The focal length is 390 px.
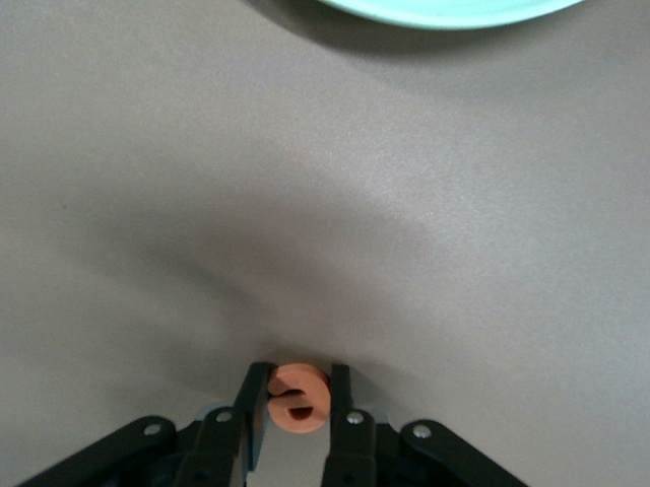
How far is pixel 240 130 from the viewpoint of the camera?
150mm

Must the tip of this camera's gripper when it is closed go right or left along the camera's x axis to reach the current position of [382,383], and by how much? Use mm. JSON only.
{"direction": "right", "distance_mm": 33}

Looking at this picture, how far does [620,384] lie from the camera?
16.0 centimetres

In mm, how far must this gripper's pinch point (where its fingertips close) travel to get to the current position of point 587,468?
125

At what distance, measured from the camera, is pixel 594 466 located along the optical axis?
164 mm

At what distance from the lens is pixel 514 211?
15.3 centimetres

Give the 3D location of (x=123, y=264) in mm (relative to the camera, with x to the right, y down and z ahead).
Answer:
(-81, 8, 155)

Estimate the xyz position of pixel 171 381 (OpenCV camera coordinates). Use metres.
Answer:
(-0.064, 0.056, 0.160)

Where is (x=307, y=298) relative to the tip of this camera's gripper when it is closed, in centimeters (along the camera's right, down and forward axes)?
(0.3, -3.8, -0.7)

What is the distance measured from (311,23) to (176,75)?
54 mm

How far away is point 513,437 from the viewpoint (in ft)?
0.533

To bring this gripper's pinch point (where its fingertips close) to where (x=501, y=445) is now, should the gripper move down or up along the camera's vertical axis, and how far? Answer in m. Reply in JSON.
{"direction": "down", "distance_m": 0.024}

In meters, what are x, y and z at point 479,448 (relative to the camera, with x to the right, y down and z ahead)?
(0.064, 0.085, 0.163)

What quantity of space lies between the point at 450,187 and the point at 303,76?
0.070 meters

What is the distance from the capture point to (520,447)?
0.163 metres

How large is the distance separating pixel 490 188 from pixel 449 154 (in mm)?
21

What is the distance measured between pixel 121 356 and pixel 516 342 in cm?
16.1

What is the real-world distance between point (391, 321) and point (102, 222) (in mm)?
121

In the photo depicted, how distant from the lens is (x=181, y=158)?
15.1 centimetres

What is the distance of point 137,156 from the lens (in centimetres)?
15.1

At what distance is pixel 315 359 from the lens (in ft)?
0.522

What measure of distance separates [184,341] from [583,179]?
171 mm
